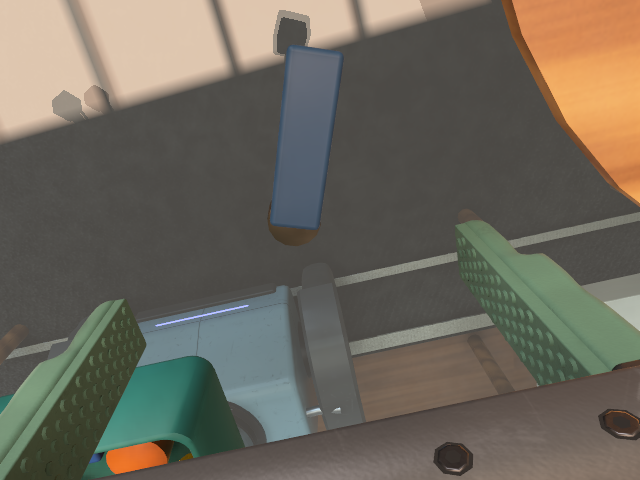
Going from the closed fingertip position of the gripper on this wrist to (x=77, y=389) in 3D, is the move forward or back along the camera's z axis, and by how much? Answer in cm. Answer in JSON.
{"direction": "back", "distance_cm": 3.8}

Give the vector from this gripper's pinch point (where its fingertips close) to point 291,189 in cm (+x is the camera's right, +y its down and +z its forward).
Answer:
(-0.1, -3.3, 0.1)

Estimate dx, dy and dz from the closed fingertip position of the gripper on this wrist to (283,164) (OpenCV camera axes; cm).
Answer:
(-0.4, -4.1, -0.3)

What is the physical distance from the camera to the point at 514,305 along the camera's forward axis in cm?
10.8

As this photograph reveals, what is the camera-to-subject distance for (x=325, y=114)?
0.471ft

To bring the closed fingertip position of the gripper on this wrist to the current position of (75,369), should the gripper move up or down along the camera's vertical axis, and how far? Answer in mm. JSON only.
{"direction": "down", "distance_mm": 18}

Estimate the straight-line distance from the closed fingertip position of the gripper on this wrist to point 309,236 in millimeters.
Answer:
24

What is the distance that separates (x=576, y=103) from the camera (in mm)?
168

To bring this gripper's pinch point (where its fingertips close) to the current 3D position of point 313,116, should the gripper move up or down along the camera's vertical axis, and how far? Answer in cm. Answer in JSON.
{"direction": "up", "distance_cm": 5.6}

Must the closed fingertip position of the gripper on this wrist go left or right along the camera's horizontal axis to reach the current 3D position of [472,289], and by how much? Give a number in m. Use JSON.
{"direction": "right", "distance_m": 0.056}

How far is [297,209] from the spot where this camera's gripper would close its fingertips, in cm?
2.7

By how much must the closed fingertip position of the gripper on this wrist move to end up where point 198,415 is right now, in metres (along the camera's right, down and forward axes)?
(-0.040, 0.055, 0.028)

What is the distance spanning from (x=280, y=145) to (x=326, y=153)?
1.5 centimetres

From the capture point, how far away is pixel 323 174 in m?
0.15

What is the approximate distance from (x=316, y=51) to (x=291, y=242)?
0.221ft

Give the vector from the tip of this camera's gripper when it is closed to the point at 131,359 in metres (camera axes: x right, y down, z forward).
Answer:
(-0.052, 0.022, -0.009)

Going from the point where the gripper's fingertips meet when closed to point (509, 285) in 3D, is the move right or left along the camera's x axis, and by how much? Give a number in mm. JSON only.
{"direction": "right", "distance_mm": 55}

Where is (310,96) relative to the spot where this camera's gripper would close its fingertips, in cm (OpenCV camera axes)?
(0.6, -6.1, -1.1)

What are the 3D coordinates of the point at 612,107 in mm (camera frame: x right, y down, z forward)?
(111, -50, 169)

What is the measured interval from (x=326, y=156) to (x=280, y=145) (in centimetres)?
1.6
